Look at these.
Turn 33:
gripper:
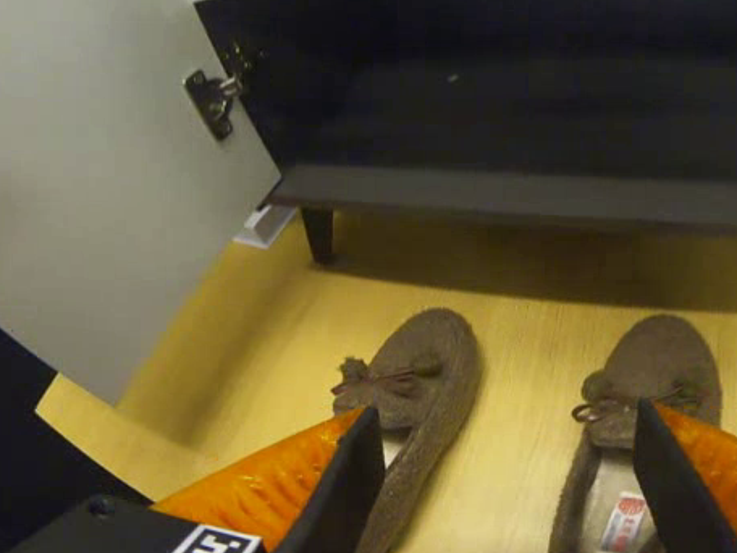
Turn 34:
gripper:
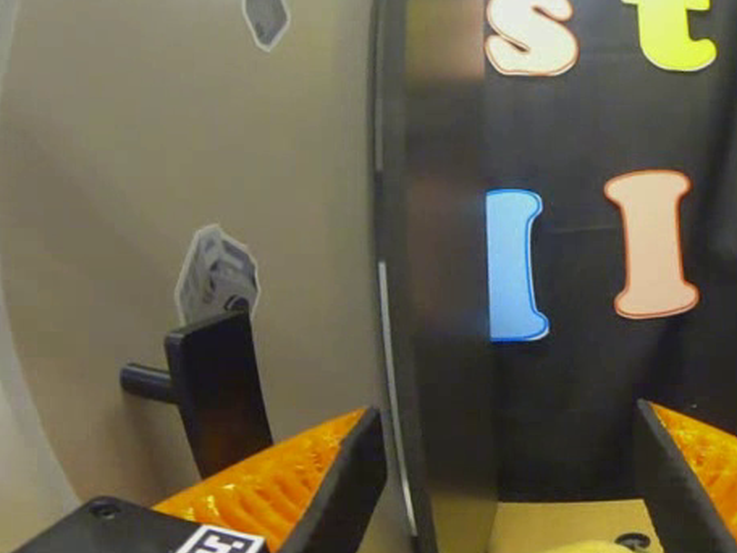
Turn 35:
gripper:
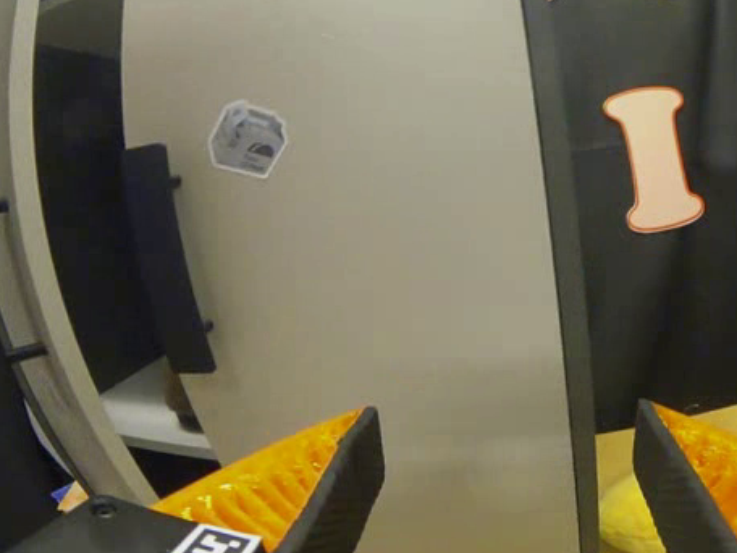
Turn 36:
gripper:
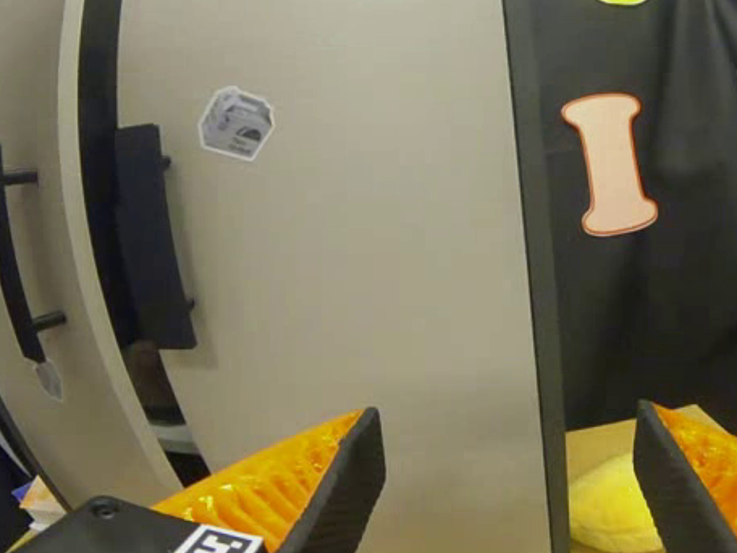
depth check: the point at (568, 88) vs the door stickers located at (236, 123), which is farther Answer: The point at (568, 88).
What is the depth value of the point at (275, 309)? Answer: 0.320 metres.
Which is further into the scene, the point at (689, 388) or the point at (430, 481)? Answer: The point at (689, 388).
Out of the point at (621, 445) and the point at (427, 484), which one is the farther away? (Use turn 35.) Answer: The point at (621, 445).
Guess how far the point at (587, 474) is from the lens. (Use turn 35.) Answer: 0.321 metres.
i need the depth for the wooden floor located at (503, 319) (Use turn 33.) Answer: 0.412 metres.
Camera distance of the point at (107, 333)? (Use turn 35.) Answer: 0.565 metres.
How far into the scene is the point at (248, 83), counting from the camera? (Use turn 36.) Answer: 0.282 metres.
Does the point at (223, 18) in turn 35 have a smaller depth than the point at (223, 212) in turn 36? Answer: Yes.
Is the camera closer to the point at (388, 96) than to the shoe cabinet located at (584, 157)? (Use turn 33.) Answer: No.
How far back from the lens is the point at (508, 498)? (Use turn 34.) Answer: 0.930 metres.
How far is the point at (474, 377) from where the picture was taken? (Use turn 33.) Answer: 0.354 metres.
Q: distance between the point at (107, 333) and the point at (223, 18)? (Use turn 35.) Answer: 0.453 metres.
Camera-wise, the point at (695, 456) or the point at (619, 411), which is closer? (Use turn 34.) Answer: The point at (695, 456).
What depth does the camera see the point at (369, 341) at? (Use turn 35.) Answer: 0.305 metres.
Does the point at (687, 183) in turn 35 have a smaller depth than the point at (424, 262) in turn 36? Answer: No.
